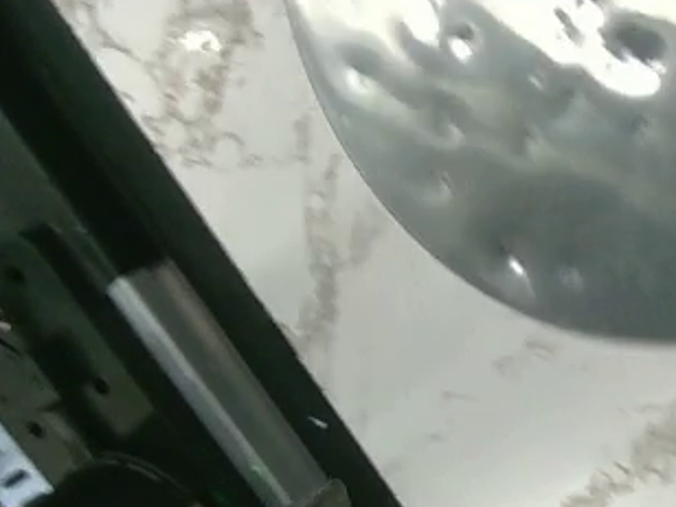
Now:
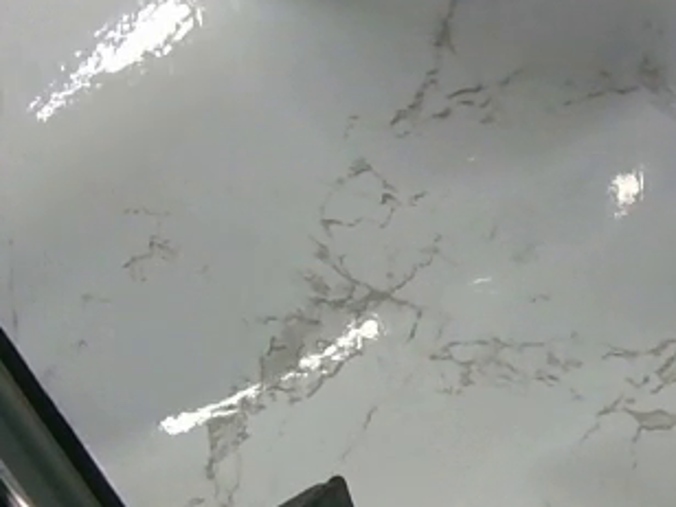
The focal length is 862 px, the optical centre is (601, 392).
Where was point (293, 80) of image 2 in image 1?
out of view
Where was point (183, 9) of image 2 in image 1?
hidden
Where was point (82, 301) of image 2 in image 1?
[442, 399]
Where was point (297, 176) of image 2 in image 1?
out of view
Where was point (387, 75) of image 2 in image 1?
out of view
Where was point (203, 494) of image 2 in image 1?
out of view
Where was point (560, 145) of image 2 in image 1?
out of view
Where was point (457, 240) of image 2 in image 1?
out of view
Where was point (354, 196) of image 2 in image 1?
out of view
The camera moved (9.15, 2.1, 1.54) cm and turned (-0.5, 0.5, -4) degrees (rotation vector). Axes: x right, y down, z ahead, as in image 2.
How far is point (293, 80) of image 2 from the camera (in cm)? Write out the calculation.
Match in image 1: out of view, so can't triangulate
Depth by eye: about 18.0 cm
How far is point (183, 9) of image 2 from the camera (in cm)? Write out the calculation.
Match in image 1: hidden, so can't triangulate
Depth by eye: about 18.2 cm
